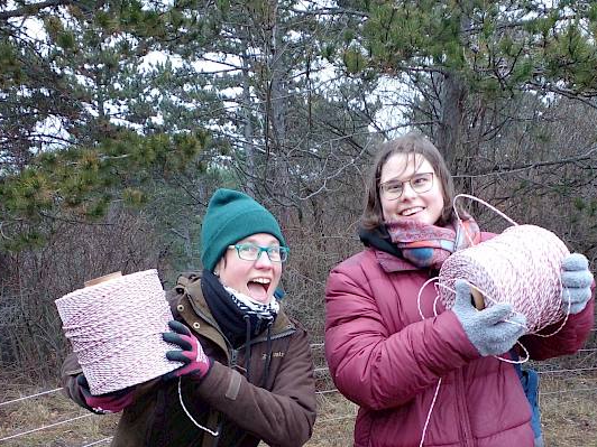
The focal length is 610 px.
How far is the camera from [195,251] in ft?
41.0

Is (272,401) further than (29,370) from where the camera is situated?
No

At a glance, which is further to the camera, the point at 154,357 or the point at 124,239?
the point at 124,239

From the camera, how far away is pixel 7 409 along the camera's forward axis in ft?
19.1

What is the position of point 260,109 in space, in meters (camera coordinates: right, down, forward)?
(-0.37, -1.12, 5.99)

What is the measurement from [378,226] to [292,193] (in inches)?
184

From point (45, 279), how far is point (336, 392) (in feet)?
10.9

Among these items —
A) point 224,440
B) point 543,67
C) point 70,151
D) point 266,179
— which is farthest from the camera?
point 266,179

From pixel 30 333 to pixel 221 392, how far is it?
5.86 metres

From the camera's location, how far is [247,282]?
174cm

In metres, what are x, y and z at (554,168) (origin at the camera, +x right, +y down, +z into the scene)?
(2.78, -0.60, 6.49)

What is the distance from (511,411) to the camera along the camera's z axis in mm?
1654

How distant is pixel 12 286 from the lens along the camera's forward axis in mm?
6570

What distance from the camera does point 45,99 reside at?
22.2 ft

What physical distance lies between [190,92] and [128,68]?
1.93m

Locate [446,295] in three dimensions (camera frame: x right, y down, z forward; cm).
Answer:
(40, 19, 162)

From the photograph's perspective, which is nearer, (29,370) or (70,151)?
(70,151)

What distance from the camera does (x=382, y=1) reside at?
4.84 metres

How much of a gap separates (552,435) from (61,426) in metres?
4.11

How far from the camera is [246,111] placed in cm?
687

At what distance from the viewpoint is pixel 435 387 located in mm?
1622

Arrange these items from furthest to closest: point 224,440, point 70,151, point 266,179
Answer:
point 266,179 → point 70,151 → point 224,440

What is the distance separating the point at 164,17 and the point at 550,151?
183 inches
